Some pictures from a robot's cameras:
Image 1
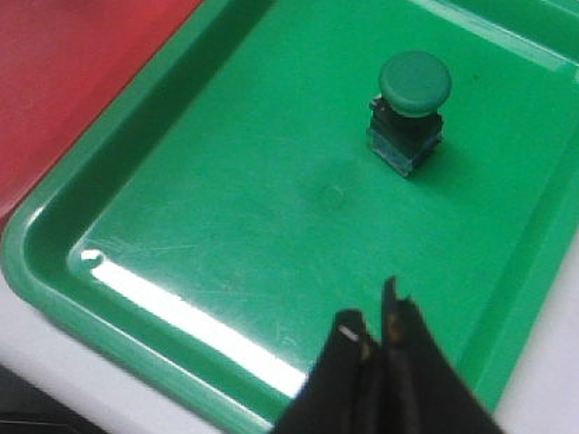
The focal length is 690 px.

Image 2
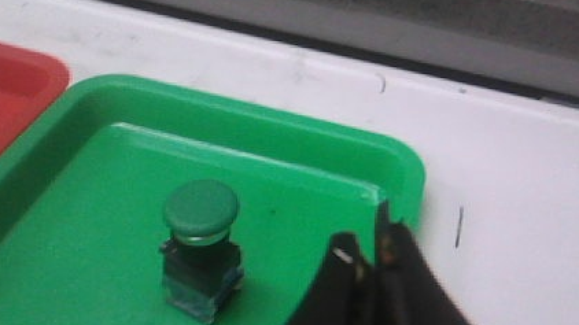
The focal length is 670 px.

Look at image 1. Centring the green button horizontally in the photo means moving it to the left.
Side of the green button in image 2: left.
